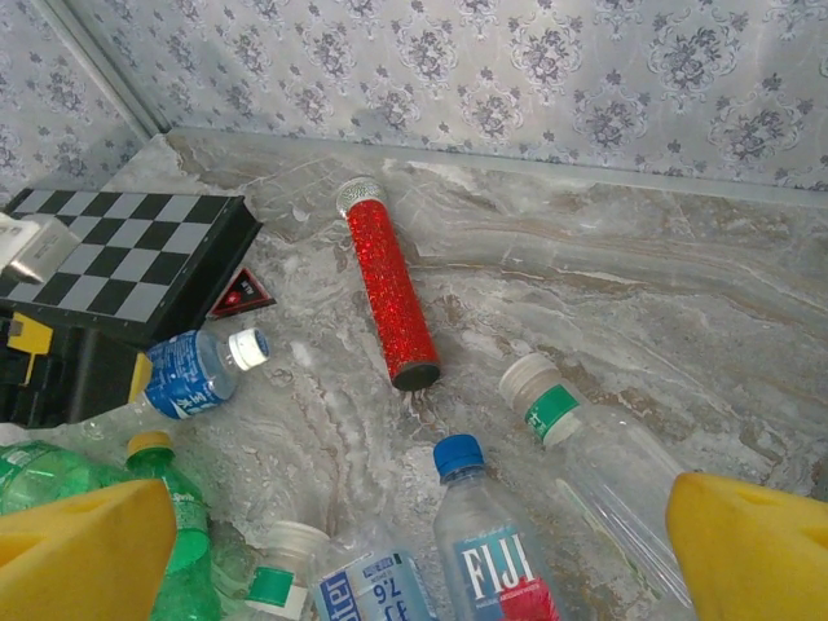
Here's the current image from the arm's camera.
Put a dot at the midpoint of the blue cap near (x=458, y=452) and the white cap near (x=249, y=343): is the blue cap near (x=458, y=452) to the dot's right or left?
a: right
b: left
a
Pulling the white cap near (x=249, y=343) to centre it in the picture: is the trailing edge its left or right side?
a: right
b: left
b
